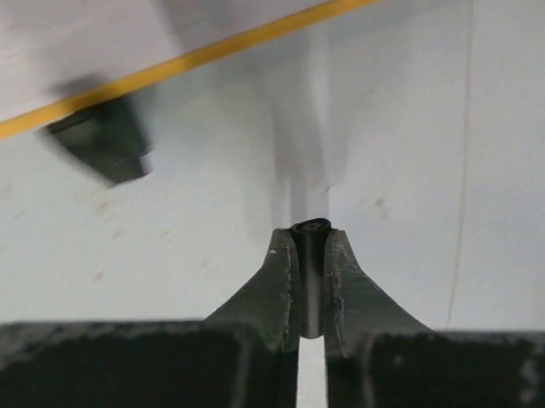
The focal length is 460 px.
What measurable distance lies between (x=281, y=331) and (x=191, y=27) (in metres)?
0.079

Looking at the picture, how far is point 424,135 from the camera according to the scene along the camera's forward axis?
15.3 centimetres

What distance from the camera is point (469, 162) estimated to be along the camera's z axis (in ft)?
0.512

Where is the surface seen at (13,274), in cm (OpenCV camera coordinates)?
(-9.5, 2.6, 18.3)

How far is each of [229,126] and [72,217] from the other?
0.066 metres

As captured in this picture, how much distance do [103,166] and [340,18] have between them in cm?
8.3

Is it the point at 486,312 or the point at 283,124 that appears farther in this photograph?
the point at 486,312

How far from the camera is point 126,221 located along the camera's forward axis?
0.563 feet

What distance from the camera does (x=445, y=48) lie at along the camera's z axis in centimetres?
14.1

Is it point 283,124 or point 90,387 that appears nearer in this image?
point 90,387

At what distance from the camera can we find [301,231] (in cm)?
13.5

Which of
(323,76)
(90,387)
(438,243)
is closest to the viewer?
(90,387)

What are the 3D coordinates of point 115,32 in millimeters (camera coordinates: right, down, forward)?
(-37, -40, 111)

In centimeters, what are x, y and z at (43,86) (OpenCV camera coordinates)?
(-5.8, -3.0, 12.4)

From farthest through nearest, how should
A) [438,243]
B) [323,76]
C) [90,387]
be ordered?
[438,243]
[323,76]
[90,387]

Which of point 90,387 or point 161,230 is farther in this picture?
point 161,230

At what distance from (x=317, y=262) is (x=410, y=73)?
0.235 ft

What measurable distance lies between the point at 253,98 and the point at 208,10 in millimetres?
43

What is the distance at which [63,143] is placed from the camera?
0.126 meters

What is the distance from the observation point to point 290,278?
0.334 feet

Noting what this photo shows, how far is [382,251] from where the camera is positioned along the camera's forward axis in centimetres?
17.2

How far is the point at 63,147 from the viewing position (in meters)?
0.127

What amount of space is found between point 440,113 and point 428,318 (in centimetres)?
8.4
